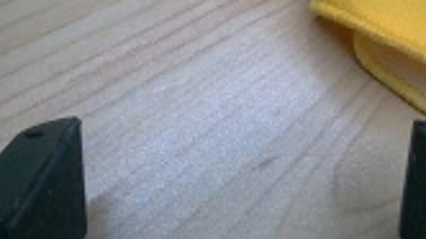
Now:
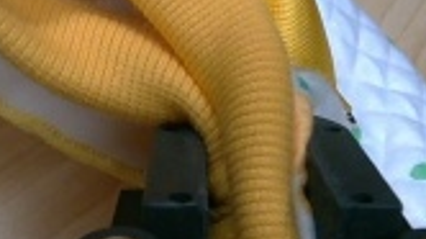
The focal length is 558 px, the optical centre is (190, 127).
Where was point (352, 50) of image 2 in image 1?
out of view
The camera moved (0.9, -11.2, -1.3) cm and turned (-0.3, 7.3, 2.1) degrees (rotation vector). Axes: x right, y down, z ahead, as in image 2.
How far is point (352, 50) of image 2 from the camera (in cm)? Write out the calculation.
Same point in image 1: out of view, so can't triangulate
Depth ≈ 12.7 cm
